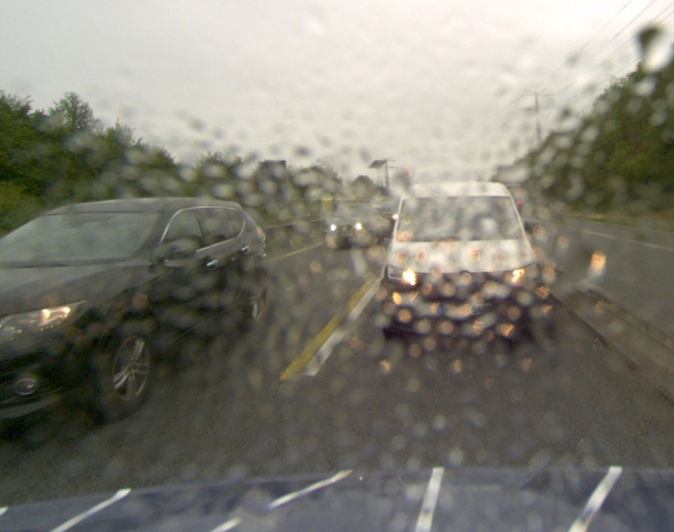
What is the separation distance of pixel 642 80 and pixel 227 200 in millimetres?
57009

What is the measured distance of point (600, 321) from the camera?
5116 millimetres

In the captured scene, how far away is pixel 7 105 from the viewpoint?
4610 centimetres

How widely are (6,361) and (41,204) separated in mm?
49043

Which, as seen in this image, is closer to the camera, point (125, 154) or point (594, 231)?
point (594, 231)

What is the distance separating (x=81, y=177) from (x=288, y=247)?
38.5 m

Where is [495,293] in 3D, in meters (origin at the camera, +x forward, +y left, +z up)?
(5.07, -1.61, -0.27)

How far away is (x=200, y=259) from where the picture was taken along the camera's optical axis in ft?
19.8

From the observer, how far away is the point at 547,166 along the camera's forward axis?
2586 inches

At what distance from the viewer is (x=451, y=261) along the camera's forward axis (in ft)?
18.2

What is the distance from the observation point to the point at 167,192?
222ft

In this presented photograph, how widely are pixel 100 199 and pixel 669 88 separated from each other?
173 ft

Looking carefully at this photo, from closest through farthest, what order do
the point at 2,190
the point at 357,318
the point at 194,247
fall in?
1. the point at 194,247
2. the point at 357,318
3. the point at 2,190

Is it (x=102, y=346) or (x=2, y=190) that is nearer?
(x=102, y=346)

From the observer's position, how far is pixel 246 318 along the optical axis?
6.70 m

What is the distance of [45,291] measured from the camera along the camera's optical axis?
4.55 m

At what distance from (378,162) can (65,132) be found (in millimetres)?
29962

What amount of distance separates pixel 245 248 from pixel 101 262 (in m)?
1.63

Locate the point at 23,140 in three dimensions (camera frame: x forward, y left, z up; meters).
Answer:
(44.75, 23.09, 9.91)

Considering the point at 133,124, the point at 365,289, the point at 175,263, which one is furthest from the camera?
the point at 133,124

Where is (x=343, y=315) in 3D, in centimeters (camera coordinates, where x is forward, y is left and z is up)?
(808, -20, -71)

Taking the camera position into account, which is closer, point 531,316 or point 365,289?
point 531,316

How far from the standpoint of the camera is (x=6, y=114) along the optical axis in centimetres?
4470
